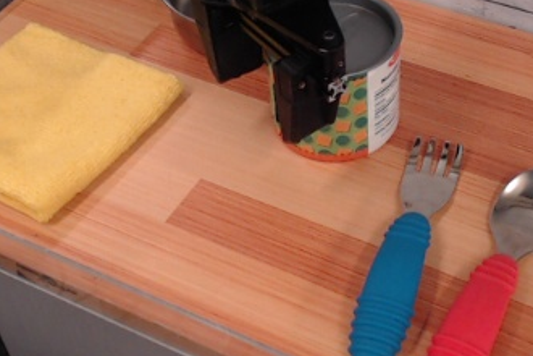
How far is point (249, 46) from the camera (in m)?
0.468
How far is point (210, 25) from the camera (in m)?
0.445
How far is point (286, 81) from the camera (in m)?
0.402
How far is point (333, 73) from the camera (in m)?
0.398
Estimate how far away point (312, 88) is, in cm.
40.7
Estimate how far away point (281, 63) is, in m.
0.401
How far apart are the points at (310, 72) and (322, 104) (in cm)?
3.4
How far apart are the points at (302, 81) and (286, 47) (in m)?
0.020
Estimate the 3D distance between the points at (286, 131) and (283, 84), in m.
0.031
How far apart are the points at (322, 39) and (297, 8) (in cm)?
2.3
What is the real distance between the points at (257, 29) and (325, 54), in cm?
4.8
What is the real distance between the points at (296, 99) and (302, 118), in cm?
1.4
